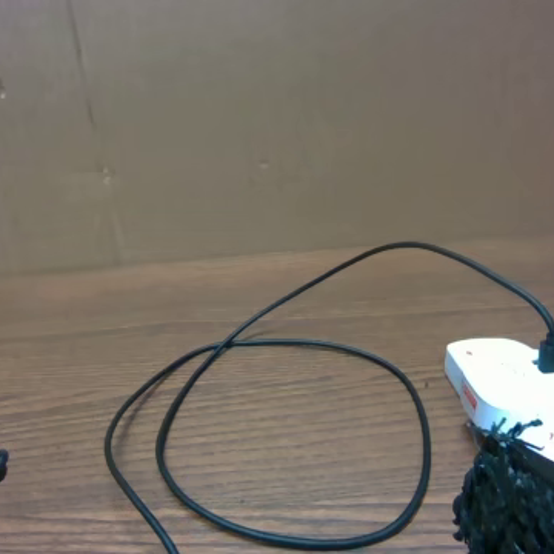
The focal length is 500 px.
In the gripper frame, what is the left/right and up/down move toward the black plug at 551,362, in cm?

18.5 cm right, 9.7 cm down.

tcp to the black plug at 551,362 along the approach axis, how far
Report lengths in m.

About 0.173 m.

